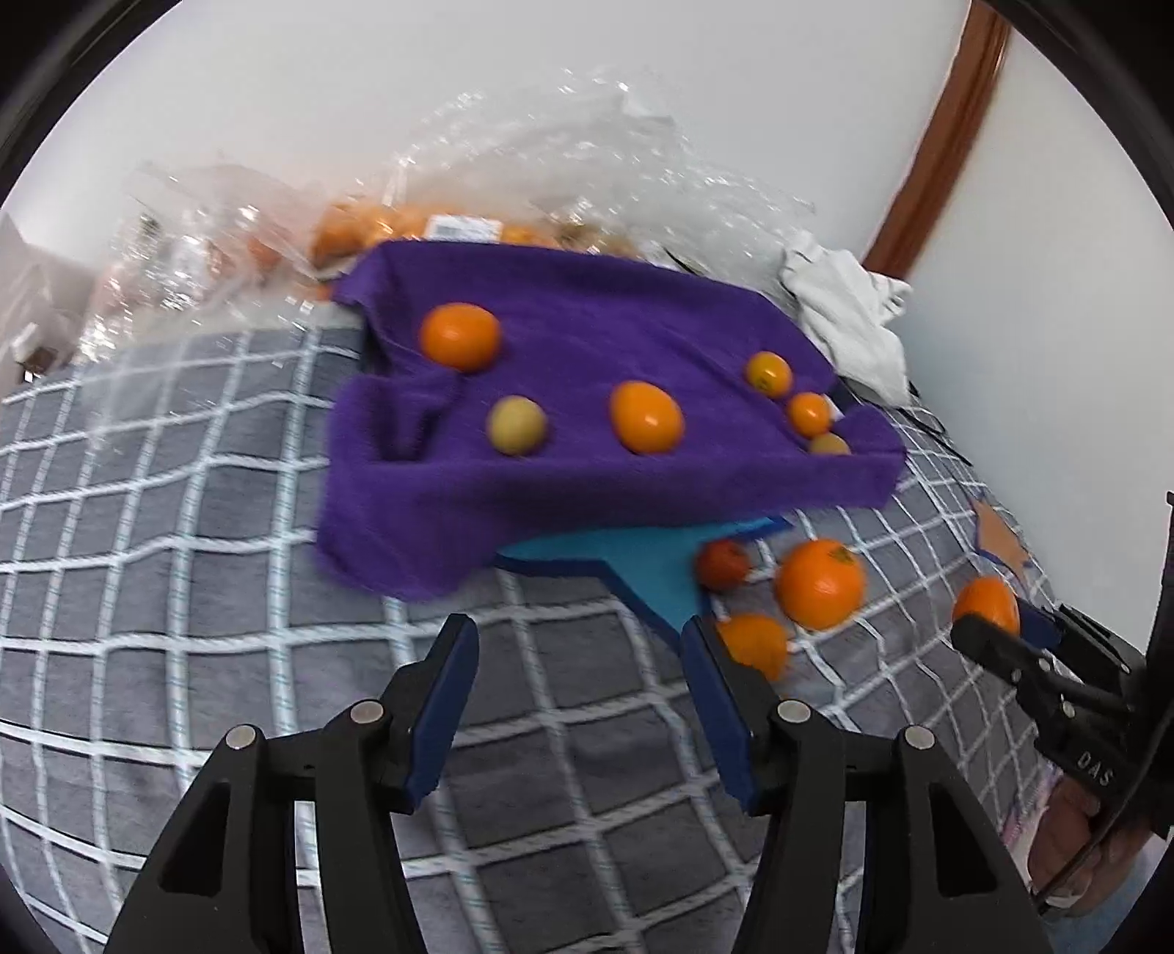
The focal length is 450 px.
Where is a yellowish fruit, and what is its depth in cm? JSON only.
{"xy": [515, 425], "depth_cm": 18.3}
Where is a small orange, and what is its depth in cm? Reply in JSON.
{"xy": [821, 577], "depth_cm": 17.0}
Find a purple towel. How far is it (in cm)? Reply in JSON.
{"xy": [422, 501], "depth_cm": 13.6}
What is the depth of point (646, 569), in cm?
18.4
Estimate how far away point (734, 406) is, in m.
0.276
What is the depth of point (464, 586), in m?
0.154
